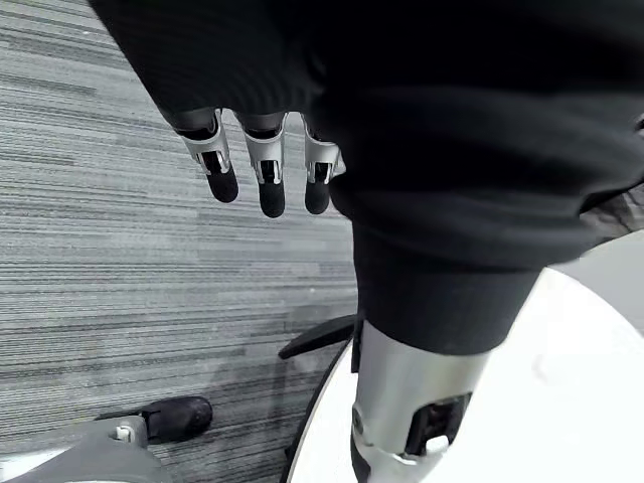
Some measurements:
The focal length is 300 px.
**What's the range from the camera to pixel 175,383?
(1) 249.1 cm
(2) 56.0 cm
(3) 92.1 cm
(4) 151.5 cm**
(2) 56.0 cm

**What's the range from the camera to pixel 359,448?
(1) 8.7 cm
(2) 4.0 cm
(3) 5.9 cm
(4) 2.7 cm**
(1) 8.7 cm

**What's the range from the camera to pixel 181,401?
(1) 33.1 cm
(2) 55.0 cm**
(2) 55.0 cm

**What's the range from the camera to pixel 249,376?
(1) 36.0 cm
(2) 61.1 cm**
(2) 61.1 cm

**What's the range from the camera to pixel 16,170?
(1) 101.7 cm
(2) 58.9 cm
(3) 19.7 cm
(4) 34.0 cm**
(2) 58.9 cm

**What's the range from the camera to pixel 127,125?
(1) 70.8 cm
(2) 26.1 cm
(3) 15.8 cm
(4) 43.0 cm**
(1) 70.8 cm

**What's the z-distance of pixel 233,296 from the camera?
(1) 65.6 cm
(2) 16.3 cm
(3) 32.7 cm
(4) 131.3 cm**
(1) 65.6 cm

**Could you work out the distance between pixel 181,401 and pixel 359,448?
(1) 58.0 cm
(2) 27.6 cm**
(1) 58.0 cm

